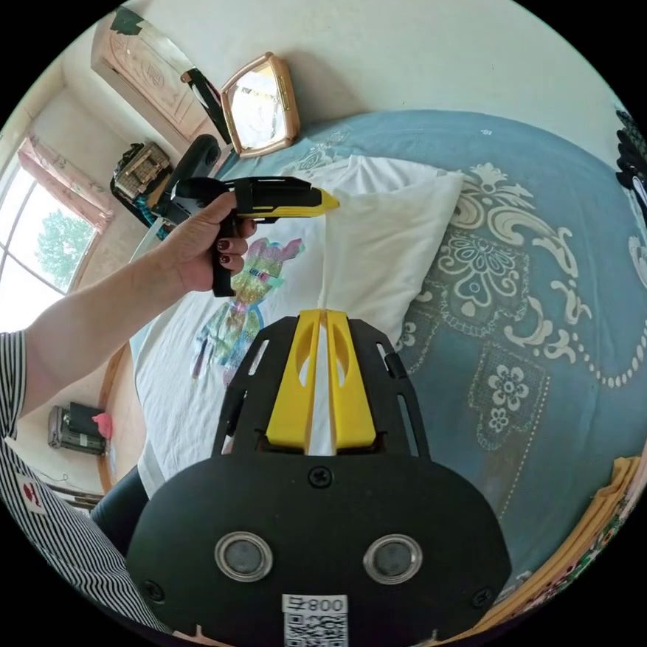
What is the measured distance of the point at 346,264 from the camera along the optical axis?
240 millimetres

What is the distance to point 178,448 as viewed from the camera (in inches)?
10.73

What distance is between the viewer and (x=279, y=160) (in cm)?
55.6

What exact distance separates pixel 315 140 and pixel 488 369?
739 mm

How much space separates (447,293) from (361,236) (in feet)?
0.42

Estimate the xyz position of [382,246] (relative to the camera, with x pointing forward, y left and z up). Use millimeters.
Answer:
(241, -74, 96)

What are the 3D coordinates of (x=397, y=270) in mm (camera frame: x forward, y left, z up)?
(224, -85, 61)

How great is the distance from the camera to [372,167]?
1.046ft

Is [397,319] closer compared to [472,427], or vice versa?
[472,427]

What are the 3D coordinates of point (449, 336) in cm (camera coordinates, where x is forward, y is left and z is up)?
(18.3, -12.6, -1.4)

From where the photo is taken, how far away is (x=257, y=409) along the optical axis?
2.63 inches

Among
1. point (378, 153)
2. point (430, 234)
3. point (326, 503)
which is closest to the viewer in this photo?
point (326, 503)

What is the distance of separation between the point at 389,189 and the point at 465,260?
175 mm

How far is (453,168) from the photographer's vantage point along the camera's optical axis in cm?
24.8

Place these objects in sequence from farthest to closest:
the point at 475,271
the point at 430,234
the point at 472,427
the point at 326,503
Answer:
the point at 430,234 > the point at 475,271 > the point at 472,427 > the point at 326,503

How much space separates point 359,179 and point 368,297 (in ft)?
0.83

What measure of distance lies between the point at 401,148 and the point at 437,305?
0.37 metres

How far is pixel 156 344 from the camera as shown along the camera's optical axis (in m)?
0.44

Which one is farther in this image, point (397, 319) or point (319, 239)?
point (319, 239)

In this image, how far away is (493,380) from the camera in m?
0.15

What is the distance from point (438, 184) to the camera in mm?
239

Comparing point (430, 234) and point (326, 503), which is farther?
point (430, 234)

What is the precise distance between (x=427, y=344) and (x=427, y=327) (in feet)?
0.06
